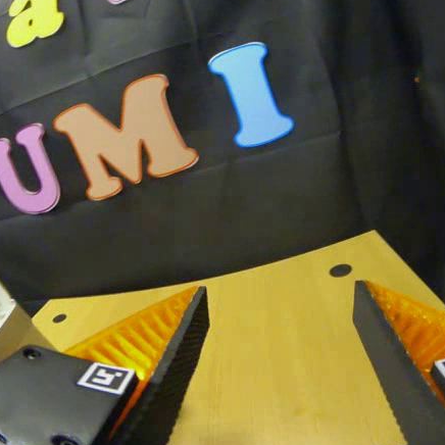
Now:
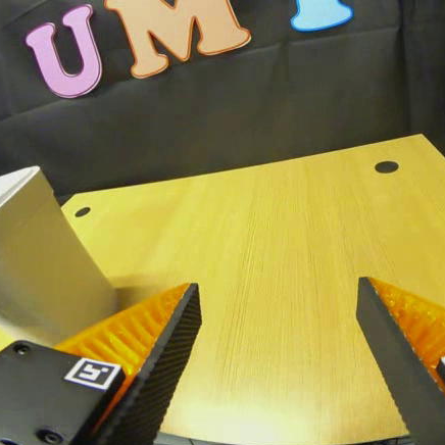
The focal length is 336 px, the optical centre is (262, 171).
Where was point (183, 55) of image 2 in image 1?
[134, 178]
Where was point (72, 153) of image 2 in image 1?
[41, 265]
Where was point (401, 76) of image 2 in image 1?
[348, 177]
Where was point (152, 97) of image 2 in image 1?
[110, 216]
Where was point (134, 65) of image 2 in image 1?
[89, 188]
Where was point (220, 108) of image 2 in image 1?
[176, 226]
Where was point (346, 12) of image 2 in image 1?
[287, 123]
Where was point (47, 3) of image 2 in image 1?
[0, 117]
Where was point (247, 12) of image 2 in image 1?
[192, 131]
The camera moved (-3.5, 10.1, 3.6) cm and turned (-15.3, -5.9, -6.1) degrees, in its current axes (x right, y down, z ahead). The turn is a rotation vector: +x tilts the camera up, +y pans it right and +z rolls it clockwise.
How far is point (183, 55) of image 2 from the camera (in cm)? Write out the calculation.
In image 1: (134, 178)
Lens distortion: too large to triangulate
Estimated depth ≈ 84.1 cm
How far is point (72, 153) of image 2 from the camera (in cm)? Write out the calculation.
In image 1: (41, 265)
Lens distortion: too large to triangulate
Estimated depth ≈ 100.5 cm
